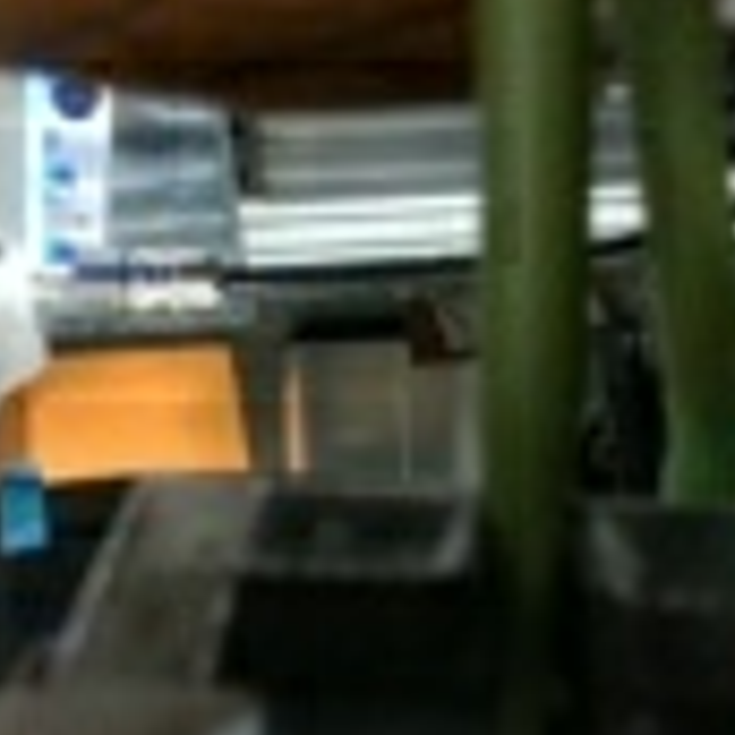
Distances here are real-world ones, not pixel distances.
A straight line from pixel (38, 294) to pixel (149, 158) would be 0.07 m long.
Of the two, pixel (320, 380) and pixel (38, 294), the one nearest the camera is pixel (38, 294).
Of pixel (243, 132) and pixel (226, 183), the one farther from the camera is pixel (243, 132).
In this image, the depth of pixel (141, 346) is roughly 2.29 m.
